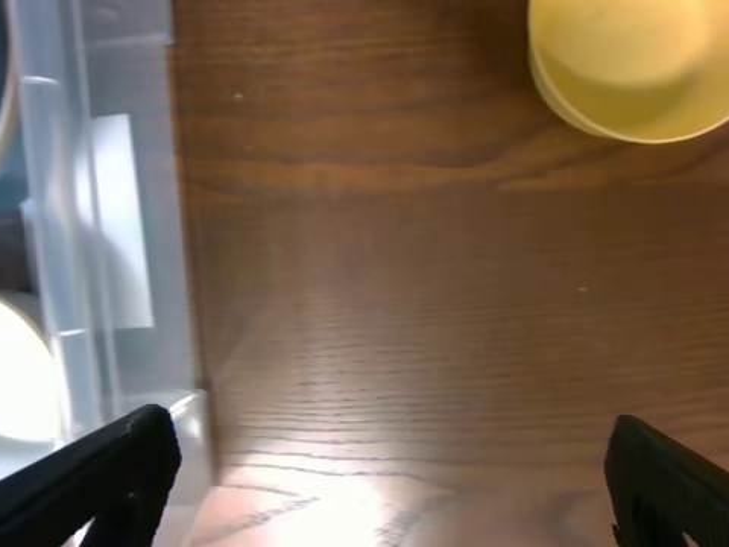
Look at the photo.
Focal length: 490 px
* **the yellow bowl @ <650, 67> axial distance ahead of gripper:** 0.222 meters
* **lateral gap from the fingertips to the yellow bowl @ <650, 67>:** right: 0.146 meters
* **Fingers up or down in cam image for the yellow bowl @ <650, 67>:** up
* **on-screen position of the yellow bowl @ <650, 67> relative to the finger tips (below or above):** above
